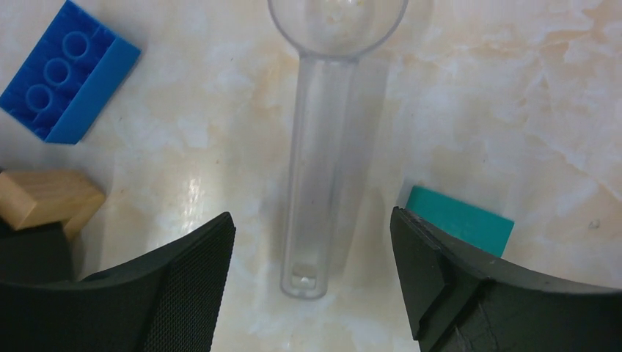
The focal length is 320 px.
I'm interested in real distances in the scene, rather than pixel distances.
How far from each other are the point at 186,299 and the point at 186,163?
0.101 meters

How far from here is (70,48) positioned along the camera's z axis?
0.155 metres

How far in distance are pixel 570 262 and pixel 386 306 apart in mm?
99

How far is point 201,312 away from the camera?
10.3 cm

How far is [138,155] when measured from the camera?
0.581 ft

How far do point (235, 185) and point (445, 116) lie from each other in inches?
4.69

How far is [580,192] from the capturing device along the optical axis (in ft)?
0.539

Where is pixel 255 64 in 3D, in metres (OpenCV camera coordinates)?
(-0.033, -0.060, 0.172)

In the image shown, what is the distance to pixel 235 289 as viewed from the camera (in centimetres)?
17.6

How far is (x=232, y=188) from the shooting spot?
0.573 ft

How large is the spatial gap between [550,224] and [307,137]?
5.38 inches

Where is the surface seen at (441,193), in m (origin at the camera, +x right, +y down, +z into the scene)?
(0.067, 0.009, 0.168)

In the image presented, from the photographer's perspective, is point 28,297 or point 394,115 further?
point 394,115

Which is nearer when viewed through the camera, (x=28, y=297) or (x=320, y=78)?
(x=28, y=297)

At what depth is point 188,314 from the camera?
0.093m

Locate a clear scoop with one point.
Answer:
[323, 139]

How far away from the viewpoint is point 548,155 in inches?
6.48
